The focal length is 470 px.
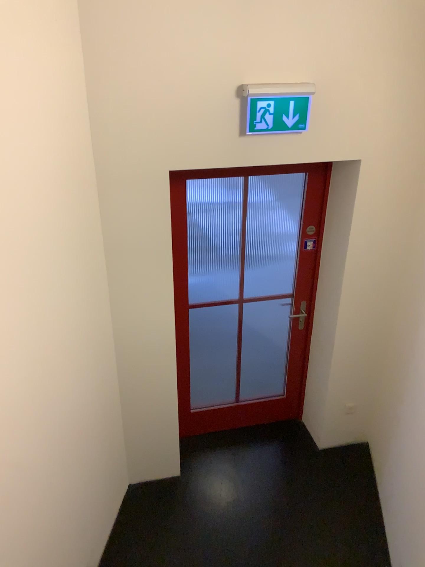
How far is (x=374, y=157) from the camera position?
8.30 feet

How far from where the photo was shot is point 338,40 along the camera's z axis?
2221mm

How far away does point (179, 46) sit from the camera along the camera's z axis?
2.08 meters

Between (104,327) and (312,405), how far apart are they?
1.70m

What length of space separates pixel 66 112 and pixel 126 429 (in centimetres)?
192

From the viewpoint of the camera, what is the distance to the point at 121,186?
90.2 inches

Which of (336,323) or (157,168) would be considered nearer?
(157,168)

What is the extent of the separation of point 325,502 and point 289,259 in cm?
191

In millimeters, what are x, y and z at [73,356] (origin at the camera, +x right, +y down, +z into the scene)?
(-620, 355, 2109)

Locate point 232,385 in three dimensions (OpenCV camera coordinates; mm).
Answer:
(179, 930, 4055)

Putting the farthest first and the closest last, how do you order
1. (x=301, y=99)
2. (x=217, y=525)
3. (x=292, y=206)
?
(x=292, y=206) > (x=217, y=525) > (x=301, y=99)

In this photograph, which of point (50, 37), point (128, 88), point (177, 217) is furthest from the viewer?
point (177, 217)

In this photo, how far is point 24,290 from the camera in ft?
5.44

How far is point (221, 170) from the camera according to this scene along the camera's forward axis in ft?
7.99

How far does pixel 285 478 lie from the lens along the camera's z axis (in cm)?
323

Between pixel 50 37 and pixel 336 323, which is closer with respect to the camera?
pixel 50 37

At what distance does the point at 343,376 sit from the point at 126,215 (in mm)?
1846

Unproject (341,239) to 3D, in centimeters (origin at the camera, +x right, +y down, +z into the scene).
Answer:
(78, -23, 285)

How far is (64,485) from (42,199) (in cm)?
128

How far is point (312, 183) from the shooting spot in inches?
115

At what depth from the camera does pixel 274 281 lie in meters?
4.28

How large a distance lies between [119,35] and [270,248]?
2516 millimetres

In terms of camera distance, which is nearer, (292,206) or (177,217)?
(177,217)
